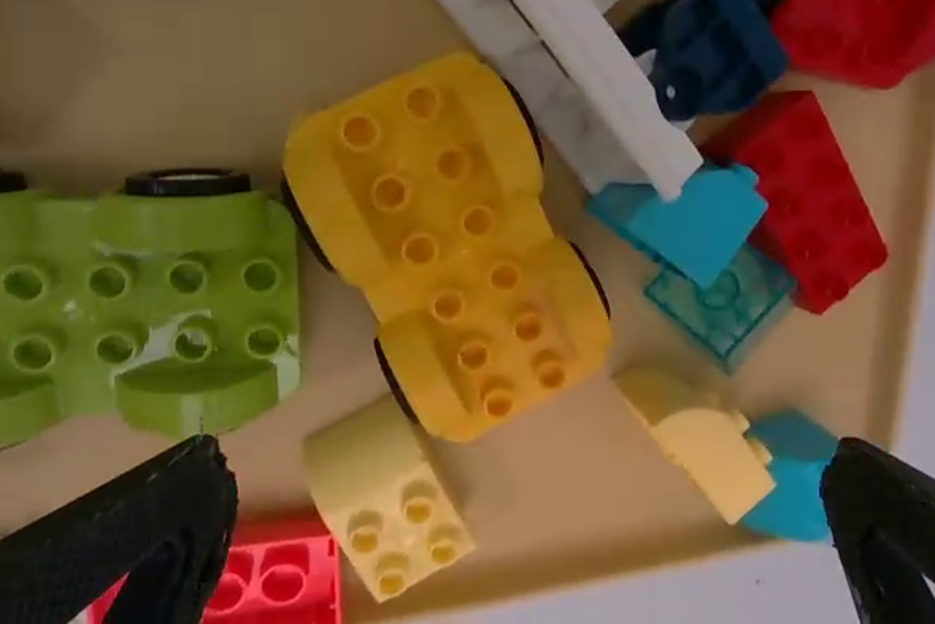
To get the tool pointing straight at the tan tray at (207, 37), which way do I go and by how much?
Go 7.9 cm to the left and 5.2 cm up.
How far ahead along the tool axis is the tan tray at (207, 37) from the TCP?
Roughly 9.1 cm.
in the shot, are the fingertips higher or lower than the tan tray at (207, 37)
The fingertips are lower in the shot.
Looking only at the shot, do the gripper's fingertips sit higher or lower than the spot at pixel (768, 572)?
In the shot, the gripper's fingertips appear higher than the spot at pixel (768, 572).
